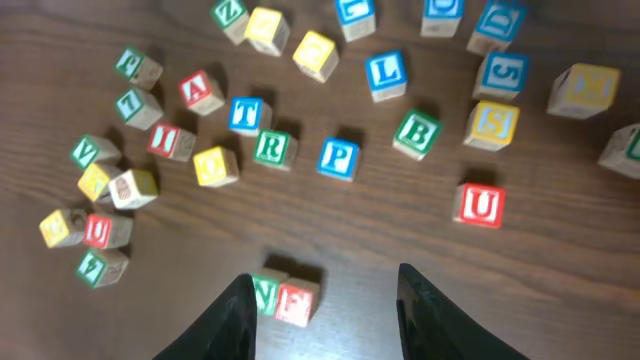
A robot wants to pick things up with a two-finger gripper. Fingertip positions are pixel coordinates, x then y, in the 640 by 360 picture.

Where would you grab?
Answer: [[314, 155], [370, 168]]

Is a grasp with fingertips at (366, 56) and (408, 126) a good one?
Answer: No

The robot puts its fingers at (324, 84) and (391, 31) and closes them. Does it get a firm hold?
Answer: No

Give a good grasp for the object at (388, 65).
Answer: [[358, 89], [414, 73]]

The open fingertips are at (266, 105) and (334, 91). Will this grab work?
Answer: No

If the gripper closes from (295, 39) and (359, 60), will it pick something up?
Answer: Yes

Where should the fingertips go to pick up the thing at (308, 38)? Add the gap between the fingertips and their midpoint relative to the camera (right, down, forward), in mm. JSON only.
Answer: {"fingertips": [[286, 73], [355, 57]], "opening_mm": 69, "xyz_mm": [3, -110, 316]}

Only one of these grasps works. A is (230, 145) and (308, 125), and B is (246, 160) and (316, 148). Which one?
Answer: B

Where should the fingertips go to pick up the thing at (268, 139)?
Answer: [[264, 95], [272, 176]]

